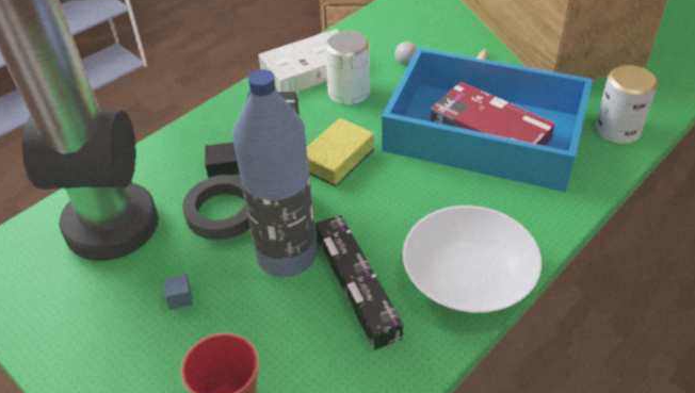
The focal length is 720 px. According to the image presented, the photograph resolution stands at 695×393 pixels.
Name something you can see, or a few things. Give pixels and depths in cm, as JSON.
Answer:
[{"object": "cup", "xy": [222, 377], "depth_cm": 88.4}, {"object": "box", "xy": [490, 116], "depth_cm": 118.2}, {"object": "bowl", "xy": [471, 259], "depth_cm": 101.7}, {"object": "bottle", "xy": [275, 179], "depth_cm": 87.5}]

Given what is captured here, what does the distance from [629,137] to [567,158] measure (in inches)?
6.90

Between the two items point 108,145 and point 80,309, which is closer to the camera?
point 108,145

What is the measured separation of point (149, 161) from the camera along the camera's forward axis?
1.189 m

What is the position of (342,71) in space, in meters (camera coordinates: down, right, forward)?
(-0.211, -0.008, 1.222)

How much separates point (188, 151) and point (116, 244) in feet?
0.780

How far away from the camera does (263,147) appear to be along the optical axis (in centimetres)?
84.3

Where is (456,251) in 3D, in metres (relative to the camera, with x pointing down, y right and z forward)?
(0.079, 0.156, 1.027)

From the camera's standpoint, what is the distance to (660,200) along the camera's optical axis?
2.298 m

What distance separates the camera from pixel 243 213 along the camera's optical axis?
1067 mm

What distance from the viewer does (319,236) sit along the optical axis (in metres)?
1.034

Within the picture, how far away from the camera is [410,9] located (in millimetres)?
1494

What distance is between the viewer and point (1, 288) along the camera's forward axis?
1.015 meters

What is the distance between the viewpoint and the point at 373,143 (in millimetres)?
1177

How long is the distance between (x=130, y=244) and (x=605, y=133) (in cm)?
76.8

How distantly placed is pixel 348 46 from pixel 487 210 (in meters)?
0.384

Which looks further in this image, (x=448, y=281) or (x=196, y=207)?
(x=196, y=207)
